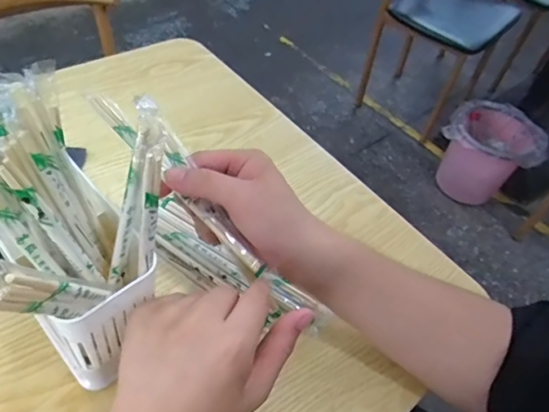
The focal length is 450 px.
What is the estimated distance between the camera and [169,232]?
45.4cm

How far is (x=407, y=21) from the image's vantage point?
1.412 metres

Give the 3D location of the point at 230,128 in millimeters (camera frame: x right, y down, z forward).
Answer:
(-58, -104, 593)

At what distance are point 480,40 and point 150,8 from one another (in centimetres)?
128.3

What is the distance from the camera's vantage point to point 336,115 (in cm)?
163.5

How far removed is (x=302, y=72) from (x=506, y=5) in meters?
0.724

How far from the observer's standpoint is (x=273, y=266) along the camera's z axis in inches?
14.50

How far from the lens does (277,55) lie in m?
1.838

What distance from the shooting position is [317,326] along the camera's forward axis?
1.404ft

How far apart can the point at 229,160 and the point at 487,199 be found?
1264mm

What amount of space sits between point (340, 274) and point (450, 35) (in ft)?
3.996

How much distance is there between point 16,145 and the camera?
0.811 ft

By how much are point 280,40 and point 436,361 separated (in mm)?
1728

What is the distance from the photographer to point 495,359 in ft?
1.219

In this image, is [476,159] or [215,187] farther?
[476,159]

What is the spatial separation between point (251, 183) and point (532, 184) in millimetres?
1315

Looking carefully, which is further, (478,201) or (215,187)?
(478,201)

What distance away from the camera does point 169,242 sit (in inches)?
17.75

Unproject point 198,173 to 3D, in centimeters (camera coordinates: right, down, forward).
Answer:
(-5.9, -2.5, 34.6)

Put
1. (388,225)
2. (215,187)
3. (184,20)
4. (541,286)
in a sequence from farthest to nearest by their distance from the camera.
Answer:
(184,20) > (541,286) > (388,225) > (215,187)

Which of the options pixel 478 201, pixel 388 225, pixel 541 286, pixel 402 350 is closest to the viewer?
pixel 402 350

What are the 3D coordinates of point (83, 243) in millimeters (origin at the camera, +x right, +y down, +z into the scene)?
(-130, 25, 304)

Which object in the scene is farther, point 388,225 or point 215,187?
point 388,225
